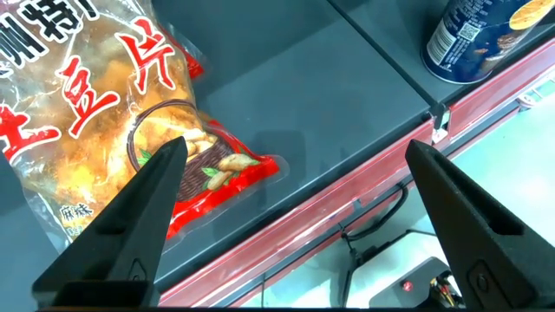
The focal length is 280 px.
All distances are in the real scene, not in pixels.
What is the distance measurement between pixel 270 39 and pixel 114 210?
26.4 centimetres

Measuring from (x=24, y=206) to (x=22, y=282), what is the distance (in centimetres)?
6.6

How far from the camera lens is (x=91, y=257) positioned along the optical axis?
6.9 cm

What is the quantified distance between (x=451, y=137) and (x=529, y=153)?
1121 millimetres

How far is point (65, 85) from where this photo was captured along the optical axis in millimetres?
188

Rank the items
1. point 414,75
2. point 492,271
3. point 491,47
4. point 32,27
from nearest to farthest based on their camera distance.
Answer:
point 492,271, point 32,27, point 491,47, point 414,75

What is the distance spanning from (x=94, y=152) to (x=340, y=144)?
0.190 metres

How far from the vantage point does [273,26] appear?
0.307 meters

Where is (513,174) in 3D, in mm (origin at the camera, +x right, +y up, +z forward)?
(890, -52, 1068)

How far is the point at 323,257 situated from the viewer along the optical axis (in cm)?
100.6

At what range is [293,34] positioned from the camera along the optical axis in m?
0.301

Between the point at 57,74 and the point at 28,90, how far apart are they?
2.2 centimetres

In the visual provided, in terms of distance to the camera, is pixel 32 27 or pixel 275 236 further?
pixel 275 236

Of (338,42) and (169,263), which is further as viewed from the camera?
(338,42)

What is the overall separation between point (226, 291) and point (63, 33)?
23.0 cm

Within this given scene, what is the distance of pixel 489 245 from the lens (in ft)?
0.263

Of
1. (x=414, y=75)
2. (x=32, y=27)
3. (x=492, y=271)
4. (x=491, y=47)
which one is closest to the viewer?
(x=492, y=271)

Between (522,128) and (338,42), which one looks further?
(522,128)

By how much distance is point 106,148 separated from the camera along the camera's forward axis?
19.2 centimetres

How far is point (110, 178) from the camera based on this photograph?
0.643ft

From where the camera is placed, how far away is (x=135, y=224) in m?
0.079

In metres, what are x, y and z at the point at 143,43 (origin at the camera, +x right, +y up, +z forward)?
(-0.088, 0.078, 0.191)

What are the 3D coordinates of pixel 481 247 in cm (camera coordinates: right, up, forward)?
(6.0, -2.5, 8.3)
